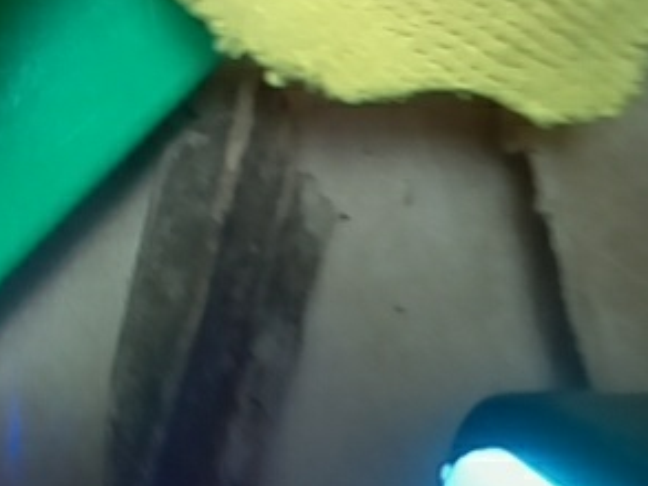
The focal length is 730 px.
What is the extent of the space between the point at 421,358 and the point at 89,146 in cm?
5.4

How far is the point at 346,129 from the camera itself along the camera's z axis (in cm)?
10.2

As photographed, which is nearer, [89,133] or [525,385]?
[89,133]

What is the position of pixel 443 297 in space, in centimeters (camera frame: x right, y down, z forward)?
(1.6, 0.7, 10.6)

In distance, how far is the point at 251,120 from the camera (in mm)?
91

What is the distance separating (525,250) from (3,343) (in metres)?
0.072

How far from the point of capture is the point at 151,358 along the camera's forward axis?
0.084 m

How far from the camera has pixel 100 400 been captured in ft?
0.307

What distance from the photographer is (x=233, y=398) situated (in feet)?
0.295

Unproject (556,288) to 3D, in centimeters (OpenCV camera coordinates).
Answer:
(3.2, 0.6, 11.0)

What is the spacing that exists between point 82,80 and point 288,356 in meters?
0.045

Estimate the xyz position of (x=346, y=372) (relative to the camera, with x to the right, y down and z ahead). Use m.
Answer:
(0.003, 0.017, 0.102)

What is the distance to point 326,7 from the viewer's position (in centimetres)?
7.9

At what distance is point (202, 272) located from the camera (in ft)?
0.279

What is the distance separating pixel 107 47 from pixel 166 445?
46mm

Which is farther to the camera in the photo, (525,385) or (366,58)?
(525,385)

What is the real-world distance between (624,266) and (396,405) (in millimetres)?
38

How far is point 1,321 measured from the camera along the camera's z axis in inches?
3.53

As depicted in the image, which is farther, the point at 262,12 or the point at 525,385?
the point at 525,385

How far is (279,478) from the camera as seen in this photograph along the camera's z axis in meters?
0.100
